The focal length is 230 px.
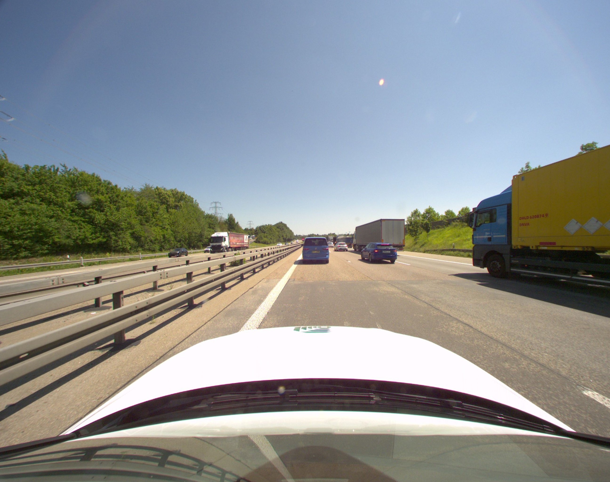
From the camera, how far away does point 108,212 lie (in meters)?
33.2

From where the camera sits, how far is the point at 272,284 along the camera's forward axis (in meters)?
8.20

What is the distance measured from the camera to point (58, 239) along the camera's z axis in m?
26.2

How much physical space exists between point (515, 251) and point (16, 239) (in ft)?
129

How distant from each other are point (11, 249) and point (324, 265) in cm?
3031

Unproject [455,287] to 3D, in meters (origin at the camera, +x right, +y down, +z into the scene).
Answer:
(4.69, 1.52, 7.31)

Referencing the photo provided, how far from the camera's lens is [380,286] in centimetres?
770

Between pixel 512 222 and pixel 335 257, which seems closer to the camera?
pixel 512 222

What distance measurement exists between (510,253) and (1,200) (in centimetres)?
4038

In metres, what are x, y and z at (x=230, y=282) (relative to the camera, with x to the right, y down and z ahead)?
(-3.02, 1.63, 8.77)

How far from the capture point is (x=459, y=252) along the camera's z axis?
23.5 meters

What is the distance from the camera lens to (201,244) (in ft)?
237

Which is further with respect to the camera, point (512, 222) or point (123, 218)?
point (123, 218)

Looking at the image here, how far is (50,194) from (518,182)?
42518 mm

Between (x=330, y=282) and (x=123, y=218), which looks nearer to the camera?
(x=330, y=282)

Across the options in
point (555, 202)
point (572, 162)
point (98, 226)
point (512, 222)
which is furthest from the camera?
point (98, 226)

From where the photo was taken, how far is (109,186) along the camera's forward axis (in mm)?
36487

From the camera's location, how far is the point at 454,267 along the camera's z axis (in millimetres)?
13332

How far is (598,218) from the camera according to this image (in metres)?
6.09

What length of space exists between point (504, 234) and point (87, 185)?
46.1 meters

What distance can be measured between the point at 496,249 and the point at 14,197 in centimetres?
4206

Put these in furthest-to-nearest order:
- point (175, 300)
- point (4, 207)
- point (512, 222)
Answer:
point (4, 207)
point (512, 222)
point (175, 300)

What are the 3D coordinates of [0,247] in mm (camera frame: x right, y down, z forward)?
(-28585, 686, 21115)
